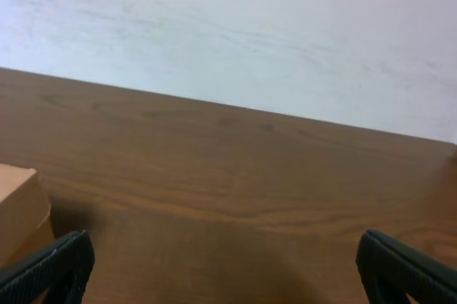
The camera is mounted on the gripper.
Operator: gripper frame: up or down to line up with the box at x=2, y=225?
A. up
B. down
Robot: B
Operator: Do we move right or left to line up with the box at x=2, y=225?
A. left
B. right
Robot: A
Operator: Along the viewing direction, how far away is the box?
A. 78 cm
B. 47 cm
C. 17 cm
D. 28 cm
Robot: C
